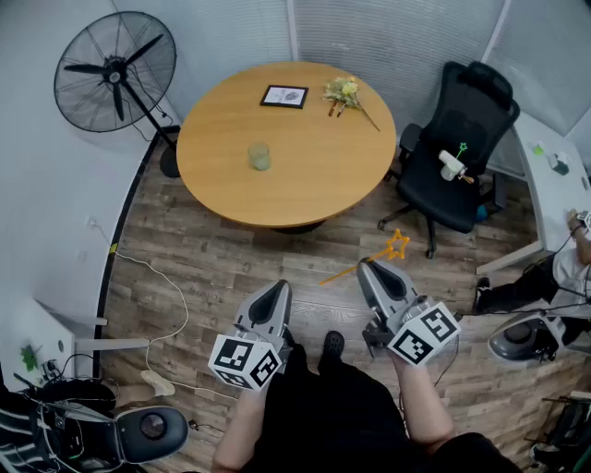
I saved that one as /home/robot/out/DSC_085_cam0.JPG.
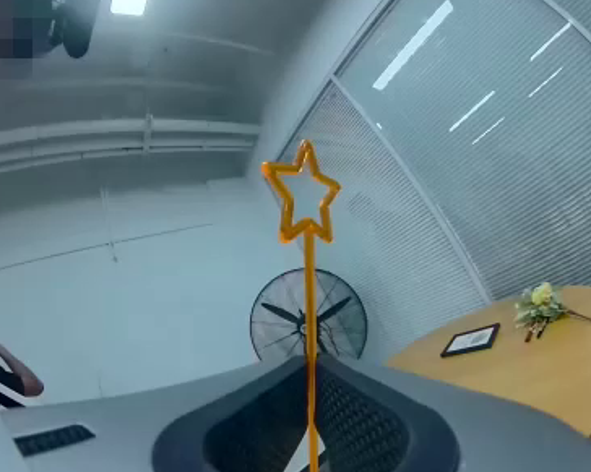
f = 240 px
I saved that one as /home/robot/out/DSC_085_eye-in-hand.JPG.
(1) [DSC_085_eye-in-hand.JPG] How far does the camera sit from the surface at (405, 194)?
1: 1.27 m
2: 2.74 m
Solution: 1
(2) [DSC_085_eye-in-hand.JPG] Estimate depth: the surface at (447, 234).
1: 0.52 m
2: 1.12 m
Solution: 2
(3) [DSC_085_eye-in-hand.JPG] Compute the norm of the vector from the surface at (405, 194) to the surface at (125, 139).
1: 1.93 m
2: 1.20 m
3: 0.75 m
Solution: 1
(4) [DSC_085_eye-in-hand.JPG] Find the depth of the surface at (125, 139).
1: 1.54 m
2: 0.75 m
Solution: 1
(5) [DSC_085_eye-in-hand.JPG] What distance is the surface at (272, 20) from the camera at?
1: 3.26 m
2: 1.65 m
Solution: 2
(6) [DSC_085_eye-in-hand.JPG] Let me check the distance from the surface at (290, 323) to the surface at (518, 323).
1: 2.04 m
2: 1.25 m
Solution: 2
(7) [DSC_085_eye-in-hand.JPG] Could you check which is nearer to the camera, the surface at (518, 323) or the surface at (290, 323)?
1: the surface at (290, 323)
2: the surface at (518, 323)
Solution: 2
